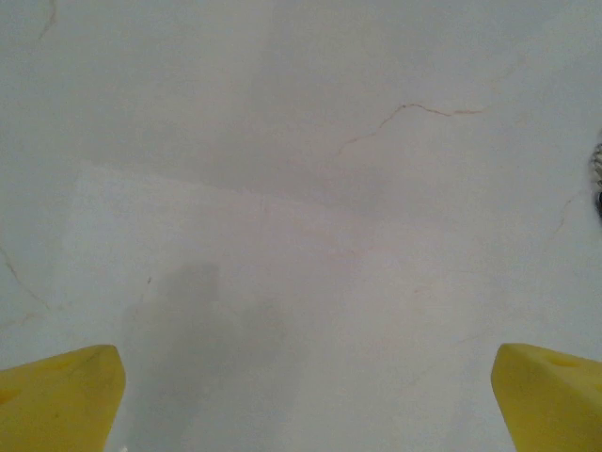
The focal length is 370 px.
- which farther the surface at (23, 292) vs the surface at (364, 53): surface at (364, 53)
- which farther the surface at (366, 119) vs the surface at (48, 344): surface at (366, 119)
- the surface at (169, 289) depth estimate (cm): 20
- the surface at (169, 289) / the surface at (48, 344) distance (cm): 6
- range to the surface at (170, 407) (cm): 19
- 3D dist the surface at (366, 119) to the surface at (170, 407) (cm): 21
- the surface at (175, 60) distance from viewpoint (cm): 22
